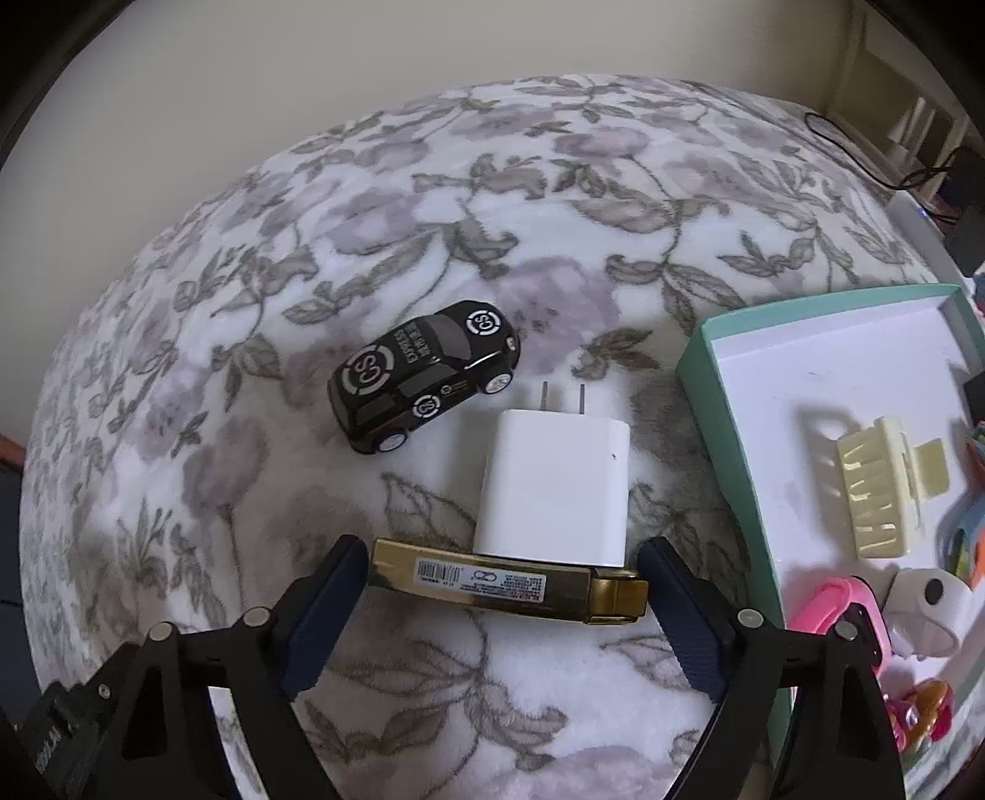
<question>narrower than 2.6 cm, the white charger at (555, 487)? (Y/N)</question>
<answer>N</answer>
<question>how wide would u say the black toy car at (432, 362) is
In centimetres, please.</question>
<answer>3.4</answer>
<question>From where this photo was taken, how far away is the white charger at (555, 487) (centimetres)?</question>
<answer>10.0</answer>
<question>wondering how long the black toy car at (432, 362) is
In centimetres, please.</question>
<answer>6.8</answer>
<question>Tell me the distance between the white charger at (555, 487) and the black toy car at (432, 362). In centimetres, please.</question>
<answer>5.4</answer>
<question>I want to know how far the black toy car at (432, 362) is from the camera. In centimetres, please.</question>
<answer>11.7</answer>
